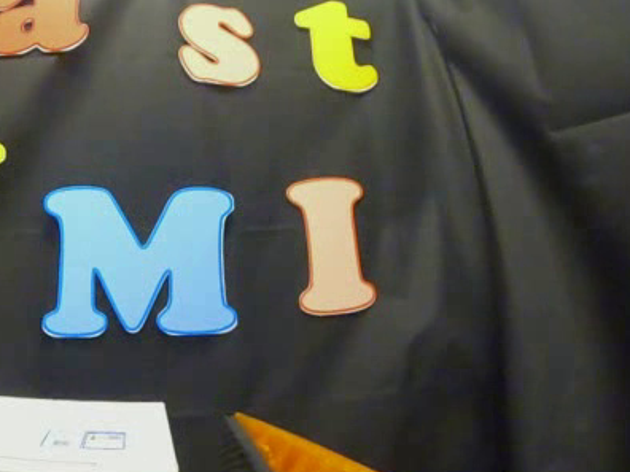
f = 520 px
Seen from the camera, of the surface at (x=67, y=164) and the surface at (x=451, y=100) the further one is the surface at (x=451, y=100).
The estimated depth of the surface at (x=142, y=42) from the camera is 97 centimetres.
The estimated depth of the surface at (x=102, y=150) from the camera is 88 centimetres.
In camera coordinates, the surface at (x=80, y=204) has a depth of 84 centimetres.
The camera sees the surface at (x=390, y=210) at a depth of 110 centimetres.
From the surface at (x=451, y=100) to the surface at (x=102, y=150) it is 80 centimetres.
